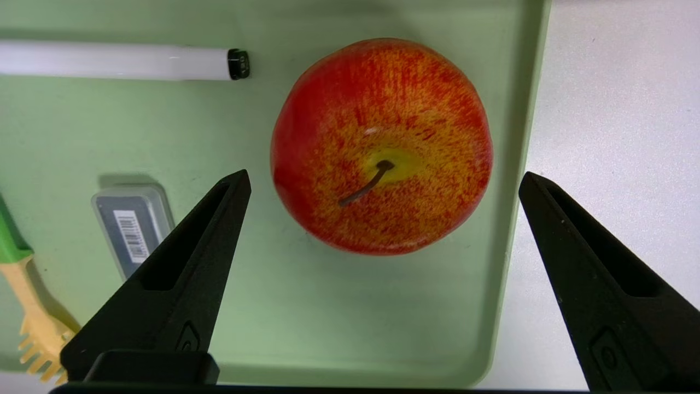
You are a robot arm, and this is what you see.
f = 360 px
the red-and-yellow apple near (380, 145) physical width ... 7.2 cm
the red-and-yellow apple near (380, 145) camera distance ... 10.7 cm
